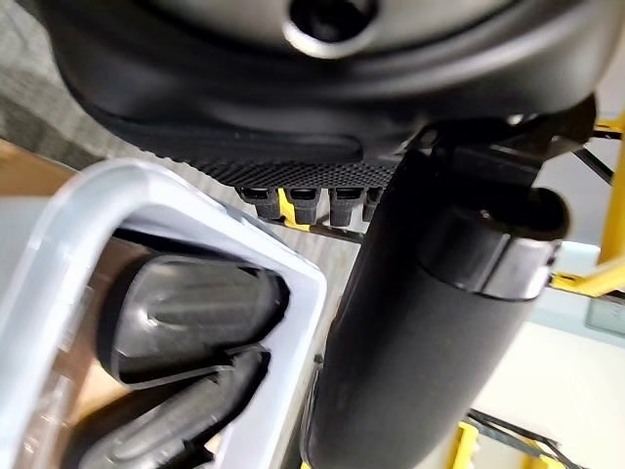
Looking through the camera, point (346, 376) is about 0.085 m away.
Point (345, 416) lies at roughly 0.089 m from the camera.
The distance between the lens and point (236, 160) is 0.071 m.
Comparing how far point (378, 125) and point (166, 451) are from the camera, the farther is point (166, 451).
